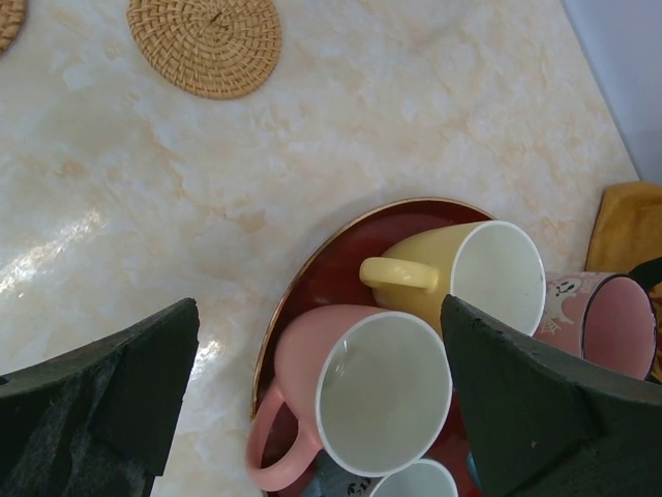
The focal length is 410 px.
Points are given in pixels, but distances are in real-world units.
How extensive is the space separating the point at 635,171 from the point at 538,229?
196mm

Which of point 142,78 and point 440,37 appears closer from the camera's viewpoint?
point 142,78

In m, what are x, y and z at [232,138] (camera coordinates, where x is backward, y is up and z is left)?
(-0.278, 0.078, 0.068)

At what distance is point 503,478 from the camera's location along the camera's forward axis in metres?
0.10

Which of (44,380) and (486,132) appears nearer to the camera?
(44,380)

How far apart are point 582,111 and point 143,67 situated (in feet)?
1.48

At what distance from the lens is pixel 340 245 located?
0.30 metres

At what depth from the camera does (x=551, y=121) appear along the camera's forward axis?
42.6 cm

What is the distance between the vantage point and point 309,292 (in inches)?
11.47

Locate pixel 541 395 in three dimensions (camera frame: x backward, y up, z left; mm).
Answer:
(-81, -29, -42)

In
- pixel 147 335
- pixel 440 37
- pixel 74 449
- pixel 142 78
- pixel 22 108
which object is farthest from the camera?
pixel 440 37

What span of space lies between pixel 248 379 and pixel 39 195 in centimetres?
17.0

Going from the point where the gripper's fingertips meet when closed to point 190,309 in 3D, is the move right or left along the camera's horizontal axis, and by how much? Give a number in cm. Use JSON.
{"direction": "left", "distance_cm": 4.4}

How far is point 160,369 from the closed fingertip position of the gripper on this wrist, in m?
0.06

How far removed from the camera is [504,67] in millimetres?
397

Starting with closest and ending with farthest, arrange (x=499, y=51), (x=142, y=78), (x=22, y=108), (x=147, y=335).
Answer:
(x=147, y=335), (x=22, y=108), (x=142, y=78), (x=499, y=51)

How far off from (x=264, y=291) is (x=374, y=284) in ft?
0.29

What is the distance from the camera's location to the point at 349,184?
317 millimetres

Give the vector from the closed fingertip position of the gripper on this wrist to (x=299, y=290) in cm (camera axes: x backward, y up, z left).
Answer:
(-13.1, -0.6, 1.8)

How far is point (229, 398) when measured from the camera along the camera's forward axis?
0.896ft

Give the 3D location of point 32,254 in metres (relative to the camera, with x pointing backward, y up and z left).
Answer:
(-0.227, -0.001, 0.169)

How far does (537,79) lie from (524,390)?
0.43 m

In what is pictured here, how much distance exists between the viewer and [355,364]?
287 millimetres

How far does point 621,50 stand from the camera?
461 millimetres

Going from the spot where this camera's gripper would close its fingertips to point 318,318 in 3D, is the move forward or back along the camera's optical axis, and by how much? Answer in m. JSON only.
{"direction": "forward", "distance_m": 0.090}

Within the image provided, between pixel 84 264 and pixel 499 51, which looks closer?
pixel 84 264

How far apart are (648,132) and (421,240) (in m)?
0.42
